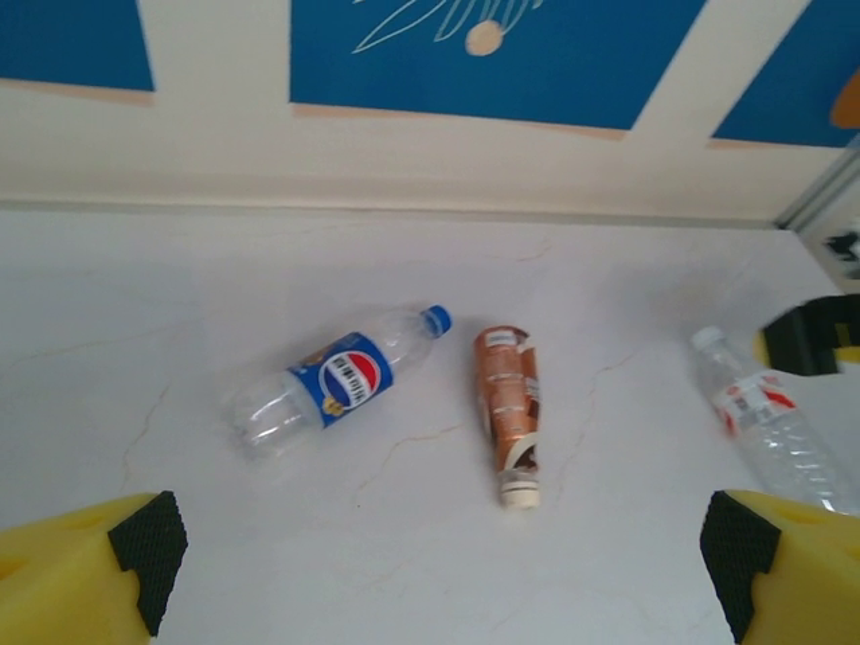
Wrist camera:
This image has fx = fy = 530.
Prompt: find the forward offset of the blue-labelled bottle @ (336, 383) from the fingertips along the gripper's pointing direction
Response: About 30.7 cm.

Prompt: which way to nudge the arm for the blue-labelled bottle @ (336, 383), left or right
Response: Left.

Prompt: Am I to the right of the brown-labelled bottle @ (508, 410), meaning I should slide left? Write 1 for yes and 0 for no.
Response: 0

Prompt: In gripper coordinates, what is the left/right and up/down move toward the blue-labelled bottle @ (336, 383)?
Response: 8.3 cm left; 16.6 cm down.

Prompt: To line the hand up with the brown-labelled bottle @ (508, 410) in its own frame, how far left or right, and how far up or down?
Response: 6.5 cm right; 20.2 cm down.

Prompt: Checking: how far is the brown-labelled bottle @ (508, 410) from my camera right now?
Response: About 46.9 cm.

